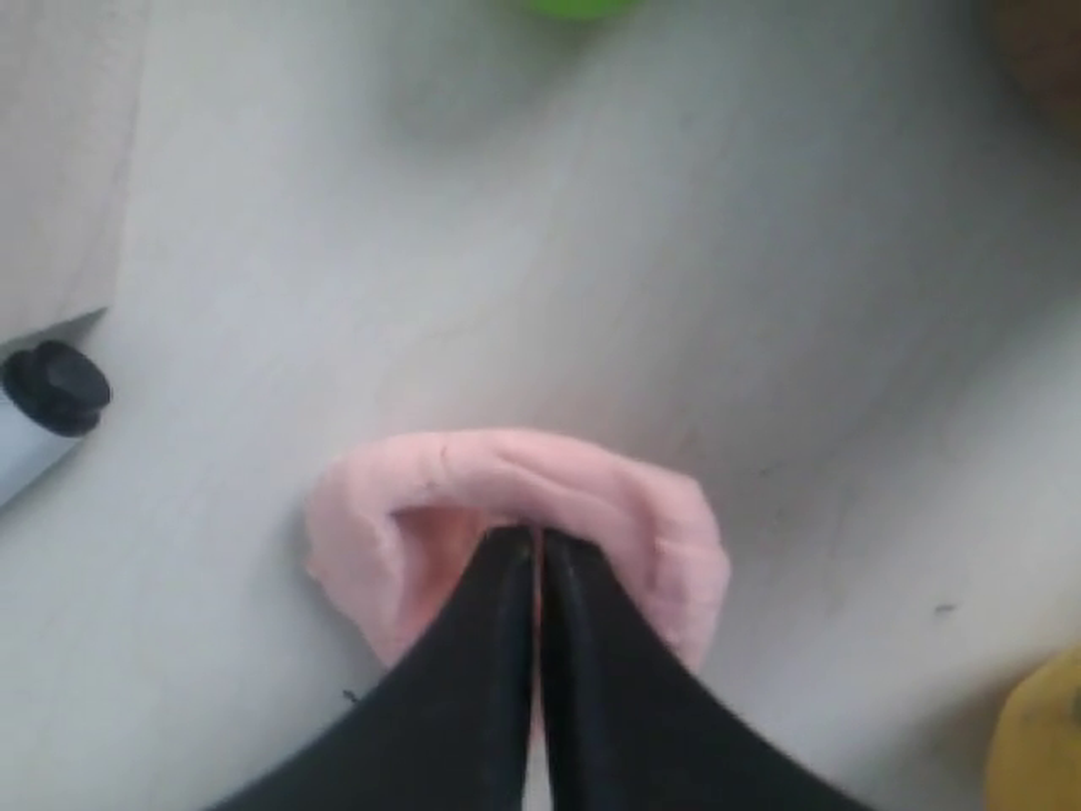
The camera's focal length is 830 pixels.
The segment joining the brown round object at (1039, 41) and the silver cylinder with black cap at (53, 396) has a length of 14.0 cm.
